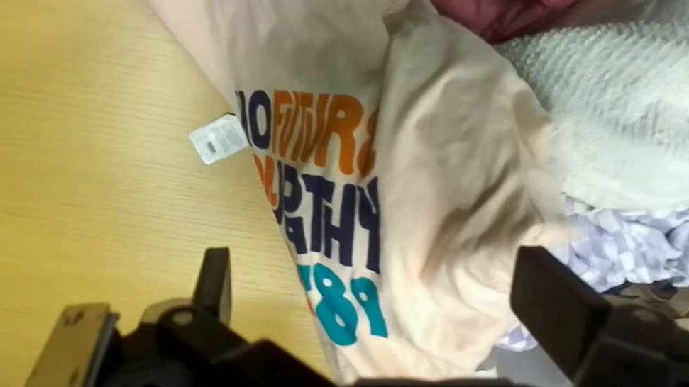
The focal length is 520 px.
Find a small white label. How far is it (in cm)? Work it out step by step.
Position in the image: (218, 138)
Opposite edges: (211, 123), (228, 157)
Size in the image = √((228 - 211)² + (157 - 123)²) = 38 px
Actual size ≈ 3.2 cm
Distance = focal length × actual size / size in the image = 520 × 3.2 / 38 = 43.8 cm
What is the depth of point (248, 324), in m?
0.533
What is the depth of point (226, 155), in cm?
44.9
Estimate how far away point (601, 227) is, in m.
0.329
